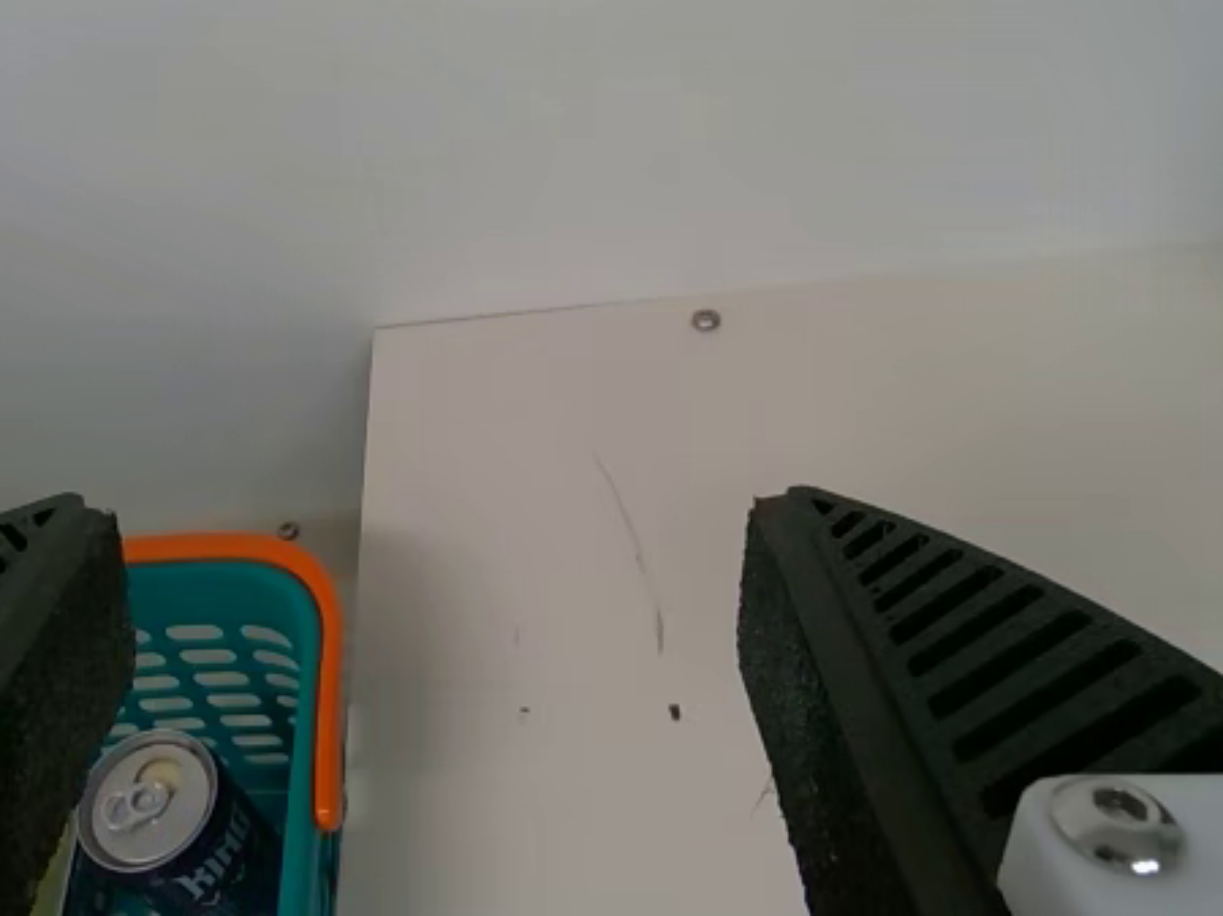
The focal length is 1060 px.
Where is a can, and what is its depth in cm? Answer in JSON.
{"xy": [169, 824], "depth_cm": 39.0}
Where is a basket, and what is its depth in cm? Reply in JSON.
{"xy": [237, 621], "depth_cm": 44.9}
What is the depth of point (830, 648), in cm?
9.4
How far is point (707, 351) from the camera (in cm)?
51.4
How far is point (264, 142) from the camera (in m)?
0.47
